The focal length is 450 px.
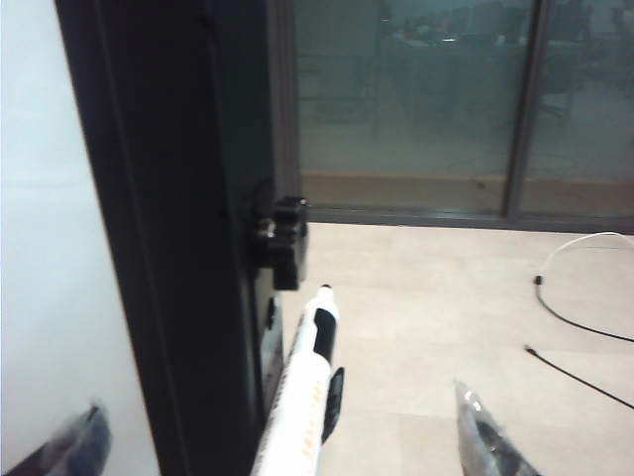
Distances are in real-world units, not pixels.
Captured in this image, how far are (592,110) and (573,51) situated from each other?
0.840 ft

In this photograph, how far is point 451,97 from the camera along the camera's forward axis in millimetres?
1931

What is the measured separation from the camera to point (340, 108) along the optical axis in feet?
6.633

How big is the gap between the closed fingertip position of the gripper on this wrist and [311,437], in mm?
23

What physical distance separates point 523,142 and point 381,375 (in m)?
1.240

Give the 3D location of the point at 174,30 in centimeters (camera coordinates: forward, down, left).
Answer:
(7.4, -3.4, 2.4)

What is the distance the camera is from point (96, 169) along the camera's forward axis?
0.099 m

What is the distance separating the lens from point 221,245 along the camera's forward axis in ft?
0.300

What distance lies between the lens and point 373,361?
1.360 m

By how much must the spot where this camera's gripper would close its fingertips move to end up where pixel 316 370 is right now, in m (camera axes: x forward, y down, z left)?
(0.039, 0.003, -0.007)

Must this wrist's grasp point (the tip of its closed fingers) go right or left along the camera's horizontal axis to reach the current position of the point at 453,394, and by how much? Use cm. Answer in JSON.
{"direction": "right", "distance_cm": 36.6}

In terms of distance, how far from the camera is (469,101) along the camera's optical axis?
1.925 metres

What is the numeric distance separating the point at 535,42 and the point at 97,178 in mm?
2045

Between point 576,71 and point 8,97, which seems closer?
point 8,97

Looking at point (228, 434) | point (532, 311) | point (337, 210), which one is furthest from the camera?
point (337, 210)

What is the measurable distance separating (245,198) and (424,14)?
6.504 ft

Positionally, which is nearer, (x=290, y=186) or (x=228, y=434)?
(x=228, y=434)

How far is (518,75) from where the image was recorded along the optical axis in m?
1.853

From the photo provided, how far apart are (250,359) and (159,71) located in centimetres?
6.6

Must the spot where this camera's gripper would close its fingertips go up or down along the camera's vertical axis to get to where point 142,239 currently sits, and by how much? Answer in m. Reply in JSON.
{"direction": "up", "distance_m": 0.037}

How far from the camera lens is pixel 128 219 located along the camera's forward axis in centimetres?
9.6

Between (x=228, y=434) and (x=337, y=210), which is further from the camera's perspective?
(x=337, y=210)

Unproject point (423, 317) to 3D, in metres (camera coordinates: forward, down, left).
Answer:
(1.558, 0.281, -0.348)

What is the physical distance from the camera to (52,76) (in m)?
0.093

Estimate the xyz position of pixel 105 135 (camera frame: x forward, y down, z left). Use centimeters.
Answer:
(9.1, -2.0, 4.3)

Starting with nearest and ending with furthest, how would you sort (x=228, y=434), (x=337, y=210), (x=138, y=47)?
(x=138, y=47) < (x=228, y=434) < (x=337, y=210)

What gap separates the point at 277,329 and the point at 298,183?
2.103 m
